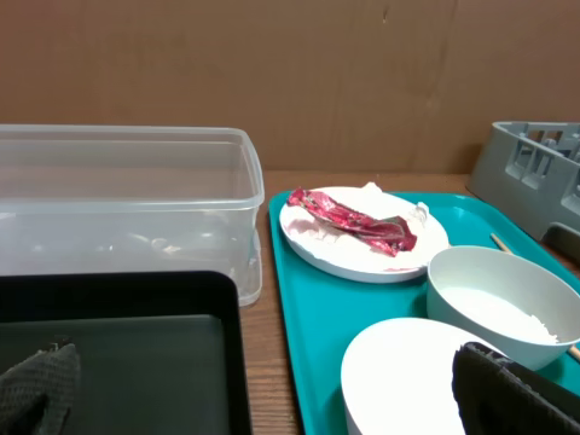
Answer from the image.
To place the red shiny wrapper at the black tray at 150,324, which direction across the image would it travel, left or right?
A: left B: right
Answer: A
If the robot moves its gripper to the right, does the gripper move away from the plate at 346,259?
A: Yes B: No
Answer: B
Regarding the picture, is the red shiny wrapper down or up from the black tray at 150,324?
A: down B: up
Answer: B
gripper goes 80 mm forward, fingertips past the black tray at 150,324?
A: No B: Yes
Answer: A
